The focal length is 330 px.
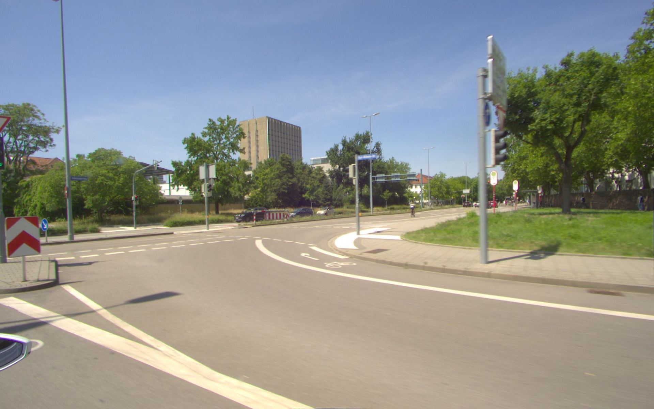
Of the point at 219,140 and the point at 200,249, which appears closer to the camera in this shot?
the point at 200,249

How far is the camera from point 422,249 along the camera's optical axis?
35.3 ft

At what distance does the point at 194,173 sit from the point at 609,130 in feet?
166

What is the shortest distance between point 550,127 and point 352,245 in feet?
52.6

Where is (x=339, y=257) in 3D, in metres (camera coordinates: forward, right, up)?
(10.38, 0.38, -1.39)

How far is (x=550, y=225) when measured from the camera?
46.6 ft

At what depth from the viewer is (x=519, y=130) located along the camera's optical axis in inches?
864

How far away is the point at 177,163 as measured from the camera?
154ft

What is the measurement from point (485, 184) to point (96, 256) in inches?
446

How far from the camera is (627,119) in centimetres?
2893

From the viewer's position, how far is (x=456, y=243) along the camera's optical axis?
36.5 ft

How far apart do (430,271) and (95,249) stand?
11.8 metres

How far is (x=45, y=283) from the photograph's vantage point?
21.6ft

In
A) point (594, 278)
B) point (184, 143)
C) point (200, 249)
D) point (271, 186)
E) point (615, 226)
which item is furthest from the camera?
point (271, 186)

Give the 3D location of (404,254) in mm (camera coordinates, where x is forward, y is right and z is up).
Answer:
(10018, 2314, -1248)

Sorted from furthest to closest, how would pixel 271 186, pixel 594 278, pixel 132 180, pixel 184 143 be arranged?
pixel 271 186 > pixel 184 143 > pixel 132 180 > pixel 594 278

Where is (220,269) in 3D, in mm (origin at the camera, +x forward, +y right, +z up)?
(8440, -2708, -1420)

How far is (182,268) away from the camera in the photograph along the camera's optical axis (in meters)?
8.56

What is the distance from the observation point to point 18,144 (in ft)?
163

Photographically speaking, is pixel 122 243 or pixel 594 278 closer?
pixel 594 278

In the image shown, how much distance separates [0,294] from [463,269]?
945cm

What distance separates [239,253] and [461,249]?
719 centimetres

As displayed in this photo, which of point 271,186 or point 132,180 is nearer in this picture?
point 132,180
